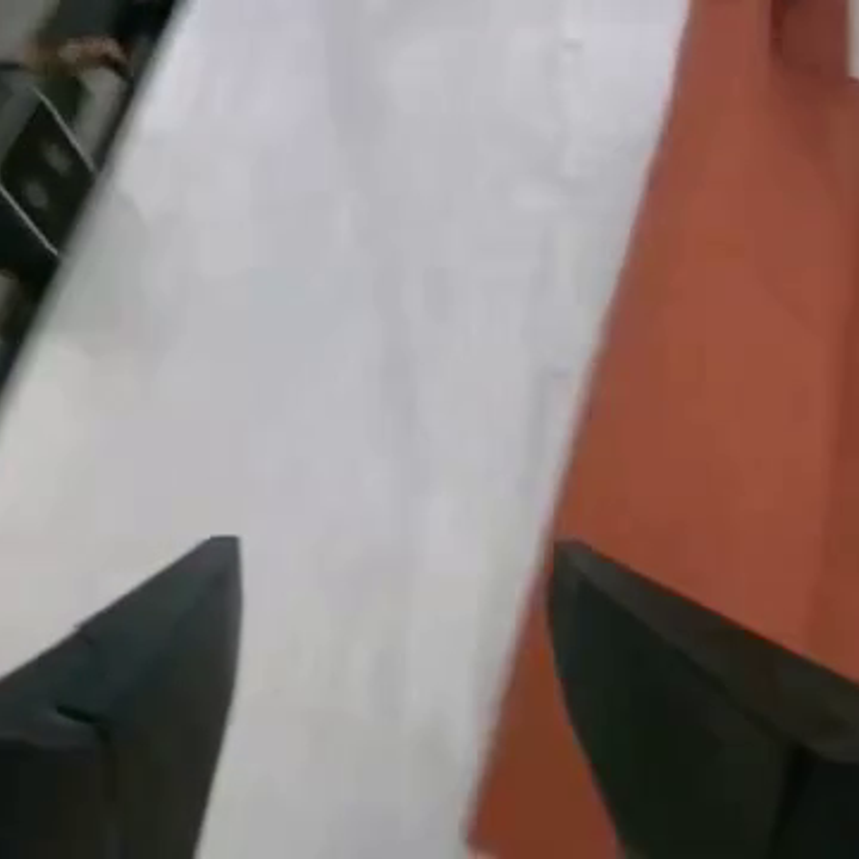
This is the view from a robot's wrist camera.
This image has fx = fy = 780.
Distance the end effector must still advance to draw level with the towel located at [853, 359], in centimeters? Something like 8.8 cm.
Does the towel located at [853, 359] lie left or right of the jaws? Right, judging by the image.
